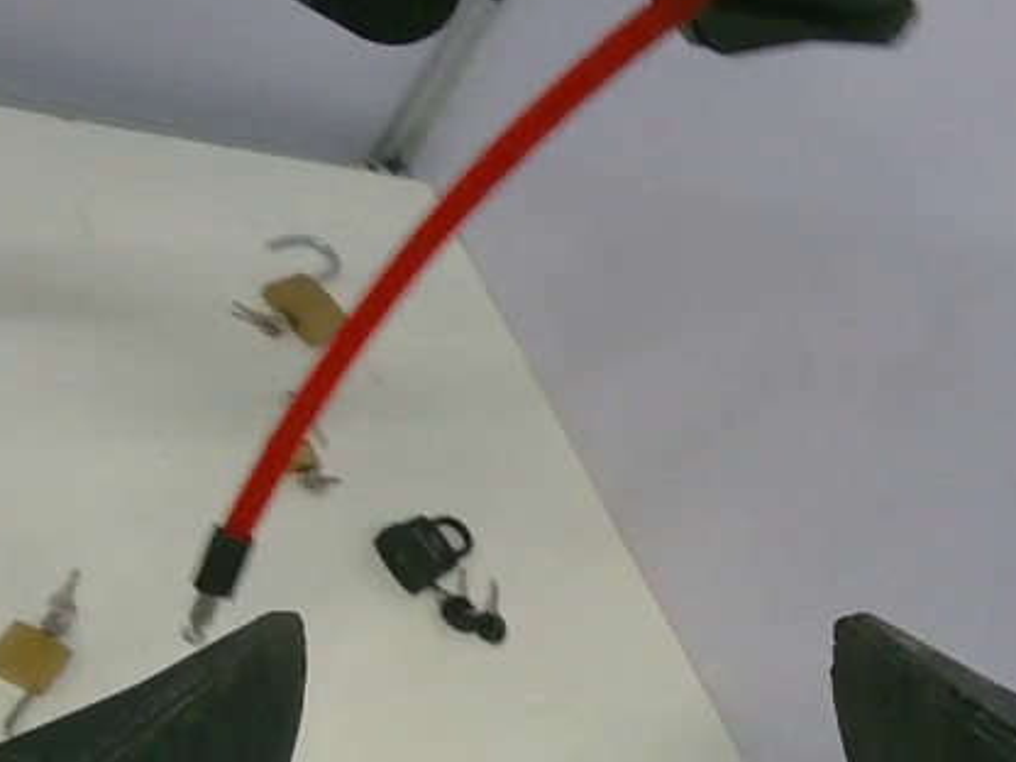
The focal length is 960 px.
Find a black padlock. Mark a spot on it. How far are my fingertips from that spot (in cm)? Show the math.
Where the fingertips would meet: pixel (568, 639), depth ~ 14.9 cm
Black padlock: pixel (421, 550), depth ~ 75.2 cm
Forward = object depth - fingertip depth = 75.2 - 14.9 = 60.3 cm
Right of the fingertips ~ -11.8 cm
Down from the fingertips ~ 0.6 cm
Straight-line distance = sqrt(forward**2 + right**2 + down**2) = sqrt(60.3**2 + (-11.8)**2 + 0.6**2) = 61.4 cm
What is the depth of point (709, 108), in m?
0.827
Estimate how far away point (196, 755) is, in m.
0.107
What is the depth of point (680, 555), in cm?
91.0
